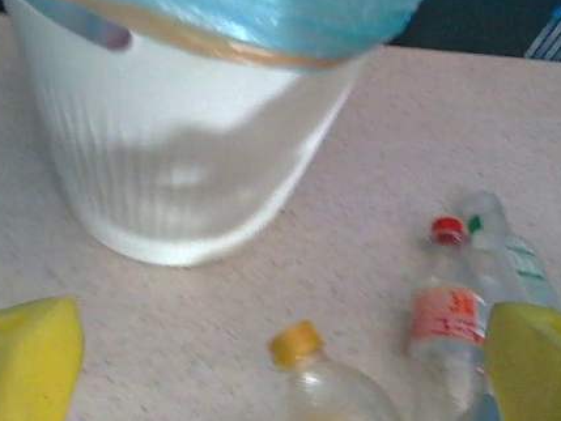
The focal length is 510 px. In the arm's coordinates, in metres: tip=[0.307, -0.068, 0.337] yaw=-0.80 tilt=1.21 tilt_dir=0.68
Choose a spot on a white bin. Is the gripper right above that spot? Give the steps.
White bin: at (195, 90)
Going straight down, the gripper lands: below the picture
Gap right in the picture ≈ -0.023 m
Gap up in the picture ≈ 0.151 m
Picture right, in the arm's axes = (cos(yaw), sin(yaw)) = (cos(-0.80), sin(-0.80)) = (0.697, -0.717)
Picture up, in the arm's axes = (-sin(yaw), cos(yaw)) = (0.717, 0.697)
Move = gap right * picture right + gap up * picture up = -0.023 * (0.697, -0.717) + 0.151 * (0.717, 0.697) = (0.092, 0.122) m
New position = tip + move = (0.307, -0.068) + (0.092, 0.122) = (0.399, 0.054) m
Length of the move = sqrt(0.092^2 + 0.122^2) = 0.153 m
Lined up (within 0.02 m)? 0.153 >= 0.02, so no
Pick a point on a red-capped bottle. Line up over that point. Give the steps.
Red-capped bottle: at (446, 311)
Going straight down, the gripper lands: below the picture
Gap right in the picture ≈ 0.198 m
Gap up in the picture ≈ 0.132 m
Picture right, in the arm's axes = (cos(yaw), sin(yaw)) = (cos(-0.80), sin(-0.80)) = (0.697, -0.717)
Picture up, in the arm's axes = (-sin(yaw), cos(yaw)) = (0.717, 0.697)
Move = gap right * picture right + gap up * picture up = 0.198 * (0.697, -0.717) + 0.132 * (0.717, 0.697) = (0.233, -0.050) m
New position = tip + move = (0.307, -0.068) + (0.233, -0.050) = (0.540, -0.118) m
Length of the move = sqrt(0.233^2 + (-0.050)^2) = 0.238 m
Already lined up (within 0.02 m)? 0.238 >= 0.02, so no
